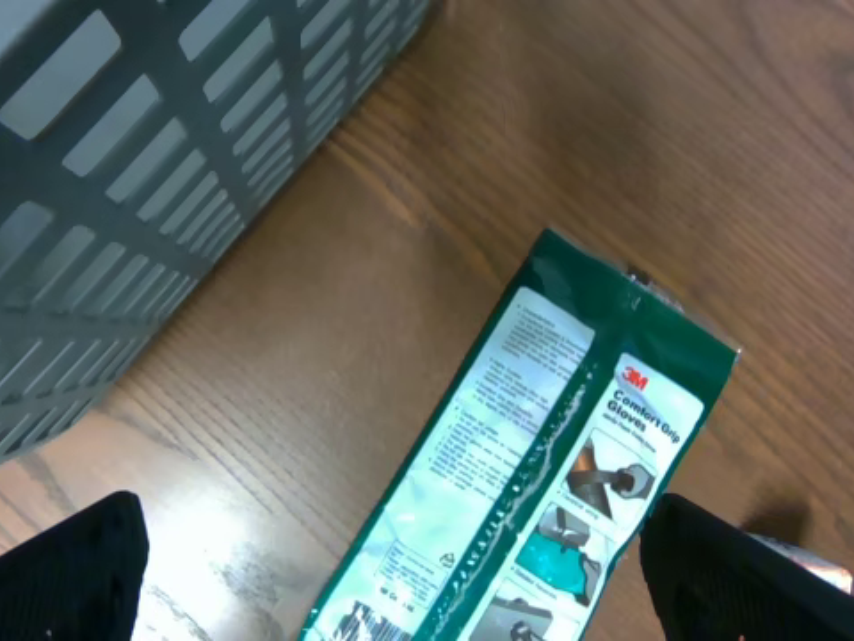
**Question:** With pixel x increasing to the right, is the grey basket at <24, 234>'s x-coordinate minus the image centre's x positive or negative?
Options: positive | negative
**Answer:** negative

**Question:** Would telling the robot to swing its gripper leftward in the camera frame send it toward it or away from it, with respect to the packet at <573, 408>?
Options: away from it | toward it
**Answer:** away from it

